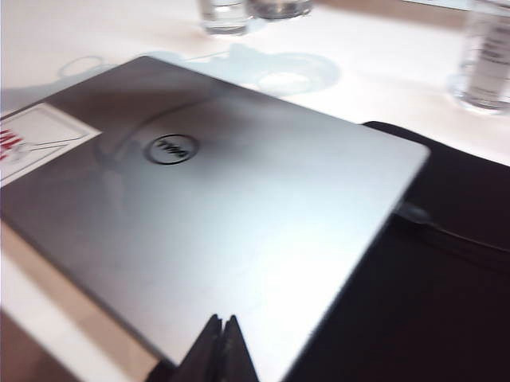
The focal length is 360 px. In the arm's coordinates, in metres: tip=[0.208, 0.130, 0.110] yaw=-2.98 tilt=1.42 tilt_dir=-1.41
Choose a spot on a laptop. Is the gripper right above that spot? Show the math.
Laptop: at (225, 199)
Spot straight below the gripper: below the image
Error right in the image ~ -0.014 m
Error up in the image ~ 0.127 m
Image right, in the arm's axes = (cos(yaw), sin(yaw)) = (cos(-2.98), sin(-2.98)) = (-0.987, -0.161)
Image up, in the arm's axes = (-sin(yaw), cos(yaw)) = (0.161, -0.987)
Move = error right * image right + error up * image up = -0.014 * (-0.987, -0.161) + 0.127 * (0.161, -0.987) = (0.034, -0.123) m
New position = tip + move = (0.208, 0.130) + (0.034, -0.123) = (0.242, 0.007) m
Distance to move = sqrt(0.034**2 + (-0.123)**2) = 0.128 m
Lined up (within 0.02 m)? 0.128 >= 0.02, so no
